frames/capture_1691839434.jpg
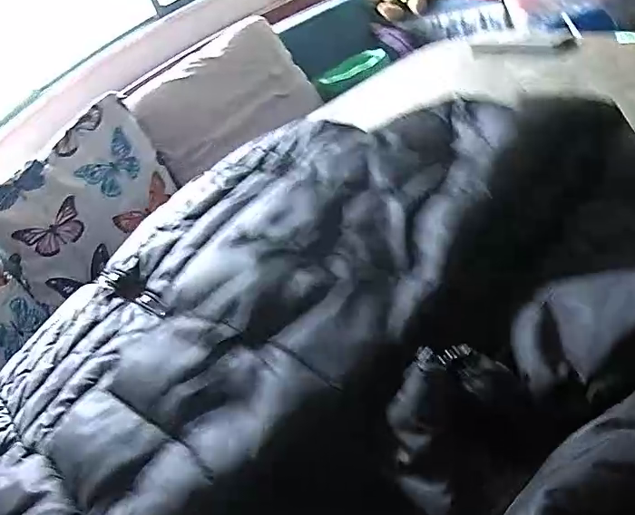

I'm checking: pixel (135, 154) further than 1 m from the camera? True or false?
true

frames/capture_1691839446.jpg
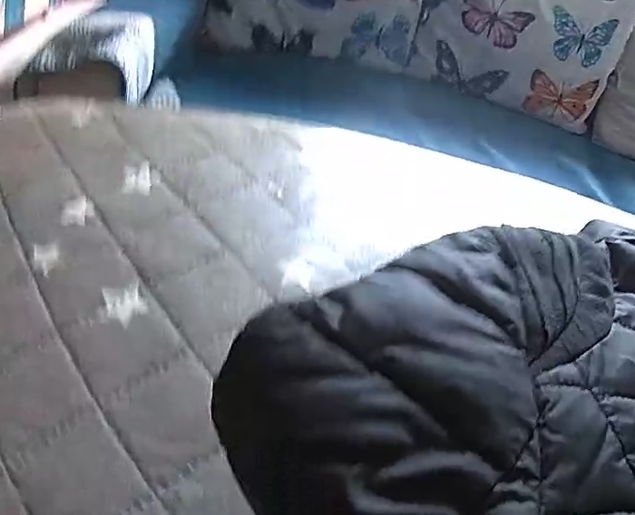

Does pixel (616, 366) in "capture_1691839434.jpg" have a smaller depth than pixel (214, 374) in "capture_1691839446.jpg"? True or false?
true

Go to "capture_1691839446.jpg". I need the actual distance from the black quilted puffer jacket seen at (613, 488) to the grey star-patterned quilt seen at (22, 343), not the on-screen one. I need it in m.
0.3 m

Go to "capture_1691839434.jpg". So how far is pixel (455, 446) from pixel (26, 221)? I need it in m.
1.7 m

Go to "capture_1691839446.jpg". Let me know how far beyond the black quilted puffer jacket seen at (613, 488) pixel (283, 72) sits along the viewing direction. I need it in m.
1.3 m

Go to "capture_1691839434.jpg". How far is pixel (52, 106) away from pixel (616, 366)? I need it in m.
2.5 m

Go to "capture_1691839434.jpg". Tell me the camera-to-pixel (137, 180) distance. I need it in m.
1.7 m

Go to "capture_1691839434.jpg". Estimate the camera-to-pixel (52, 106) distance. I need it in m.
2.2 m

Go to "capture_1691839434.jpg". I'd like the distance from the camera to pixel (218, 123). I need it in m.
1.8 m

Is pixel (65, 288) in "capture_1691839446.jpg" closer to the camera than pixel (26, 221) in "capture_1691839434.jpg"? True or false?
true

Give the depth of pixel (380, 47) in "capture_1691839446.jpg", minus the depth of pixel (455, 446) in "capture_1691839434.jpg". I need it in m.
1.3 m

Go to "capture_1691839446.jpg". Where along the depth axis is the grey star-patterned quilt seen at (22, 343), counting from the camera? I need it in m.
0.3 m

